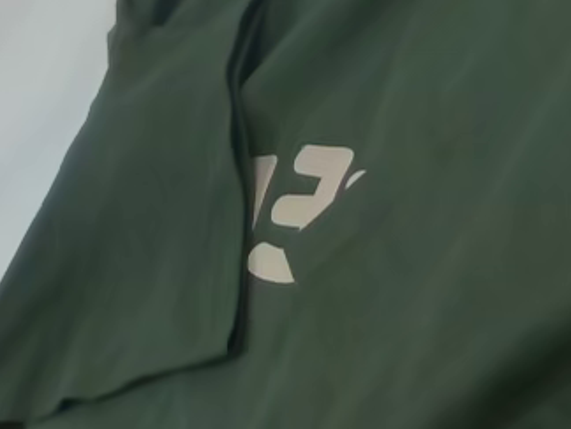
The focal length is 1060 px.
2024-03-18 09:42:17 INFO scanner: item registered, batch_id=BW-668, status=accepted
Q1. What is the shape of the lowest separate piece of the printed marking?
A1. It is roughly wedge-shaped, with a rounded left side.

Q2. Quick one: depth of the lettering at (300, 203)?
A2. 392 millimetres

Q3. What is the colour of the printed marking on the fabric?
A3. The printed marking is a pale beige.

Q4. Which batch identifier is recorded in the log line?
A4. BW-668

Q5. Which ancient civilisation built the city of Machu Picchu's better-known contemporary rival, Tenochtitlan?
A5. The Aztecs

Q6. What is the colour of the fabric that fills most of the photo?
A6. The fabric is dark green.

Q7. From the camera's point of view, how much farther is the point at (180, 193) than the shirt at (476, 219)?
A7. 132 millimetres

